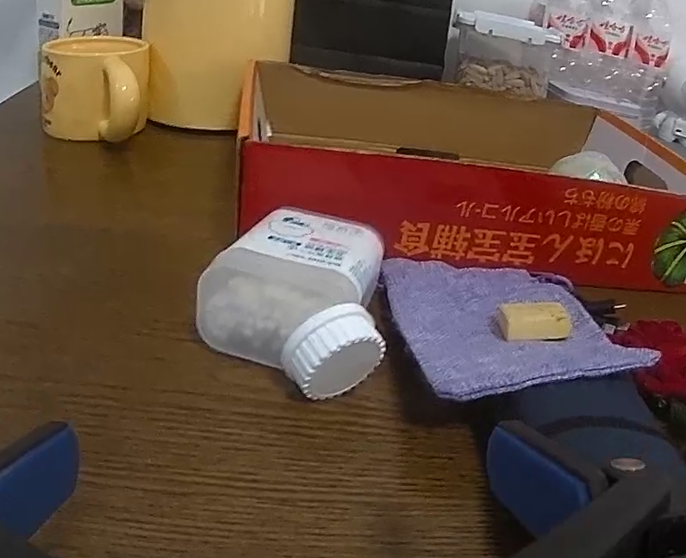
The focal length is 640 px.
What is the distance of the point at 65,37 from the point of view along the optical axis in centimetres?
56.9

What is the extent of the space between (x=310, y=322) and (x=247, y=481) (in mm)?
65

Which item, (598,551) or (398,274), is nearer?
(598,551)

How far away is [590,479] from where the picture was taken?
0.339 ft

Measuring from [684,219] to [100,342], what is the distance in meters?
0.347

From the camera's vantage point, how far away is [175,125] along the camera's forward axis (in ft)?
1.814

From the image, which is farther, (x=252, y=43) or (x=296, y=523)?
(x=252, y=43)

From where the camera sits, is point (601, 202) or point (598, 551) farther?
point (601, 202)

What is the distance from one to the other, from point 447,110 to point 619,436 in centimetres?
39.9

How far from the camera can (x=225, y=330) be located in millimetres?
267

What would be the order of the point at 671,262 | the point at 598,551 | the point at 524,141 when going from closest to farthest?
the point at 598,551 → the point at 671,262 → the point at 524,141

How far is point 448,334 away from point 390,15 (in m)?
0.477

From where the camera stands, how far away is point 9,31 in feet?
2.407

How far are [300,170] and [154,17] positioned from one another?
0.974ft

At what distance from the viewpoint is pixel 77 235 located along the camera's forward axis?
0.359 metres

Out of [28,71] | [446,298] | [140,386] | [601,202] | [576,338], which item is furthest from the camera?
[28,71]

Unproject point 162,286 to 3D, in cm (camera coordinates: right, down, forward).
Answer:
(-9.3, 0.4, 32.4)

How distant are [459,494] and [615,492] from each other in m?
0.146

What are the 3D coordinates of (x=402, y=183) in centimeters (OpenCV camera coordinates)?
(3.1, -5.0, 33.7)

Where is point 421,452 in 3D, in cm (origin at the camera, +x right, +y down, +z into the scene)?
(3.1, 6.8, 24.5)

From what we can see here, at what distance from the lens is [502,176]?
340 mm

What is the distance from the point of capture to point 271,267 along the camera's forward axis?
265 millimetres

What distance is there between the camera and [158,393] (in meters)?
0.252
